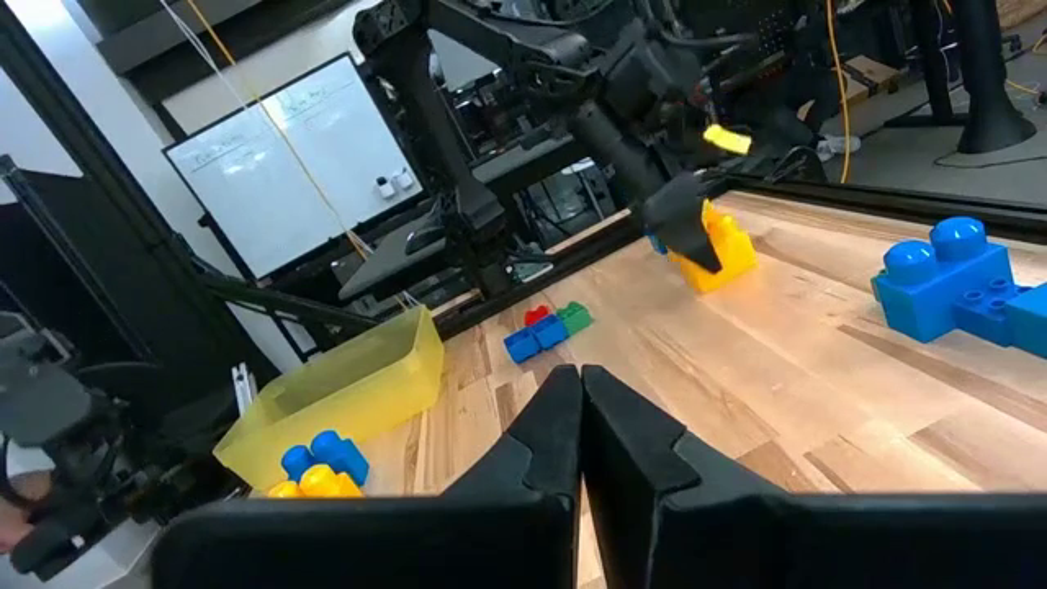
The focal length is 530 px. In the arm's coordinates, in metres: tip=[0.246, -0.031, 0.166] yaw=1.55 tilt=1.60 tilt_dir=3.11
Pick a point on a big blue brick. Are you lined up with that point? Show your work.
Big blue brick: at (939, 269)
Spot straight below the gripper: below the picture
Error right in the picture ≈ 0.199 m
Error up in the picture ≈ 0.210 m
Picture right, in the arm's axes = (cos(yaw), sin(yaw)) = (cos(1.55), sin(1.55)) = (0.021, 1.000)
Picture up, in the arm's axes = (-sin(yaw), cos(yaw)) = (-1.000, 0.021)
Move = error right · picture right + error up · picture up = 0.199 · (0.021, 1.000) + 0.210 · (-1.000, 0.021) = (-0.206, 0.203) m
Target = tip + move = (0.246, -0.031) + (-0.206, 0.203) = (0.040, 0.172) m
Distance to move = √((-0.206)² + 0.203²) = 0.289 m
Lined up (within 0.02 m)? 0.289 ≥ 0.02, so no
